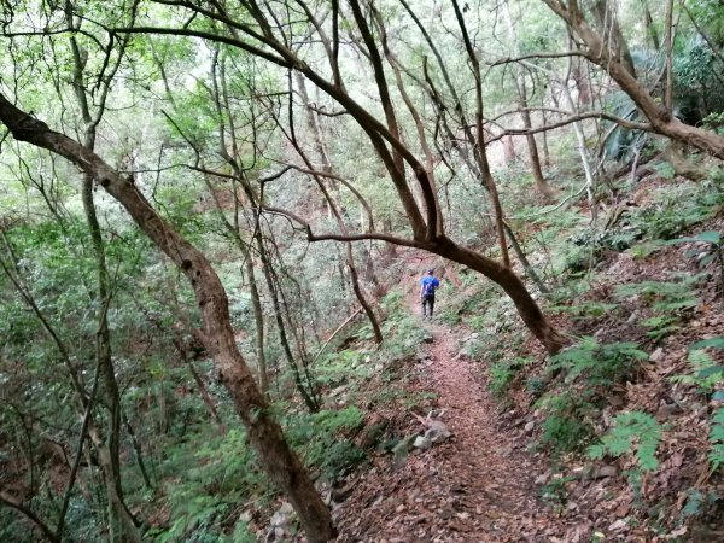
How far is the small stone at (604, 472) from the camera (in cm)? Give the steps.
Opposite edges: (593, 474), (617, 470)
Physical size ≈ 20.2 cm
Apparent size = √((617 - 593)² + (474 - 470)²) = 24 px
Focal length ≈ 470 px
Distance = focal length · physical size / apparent size = 470 · 20.2 / 24 = 395.6 cm
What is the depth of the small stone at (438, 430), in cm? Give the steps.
Opposite edges: (425, 433), (451, 433)
Physical size ≈ 33.5 cm
Apparent size = 451 - 425 = 26 px
Distance = focal length · physical size / apparent size = 470 · 33.5 / 26 = 605.6 cm
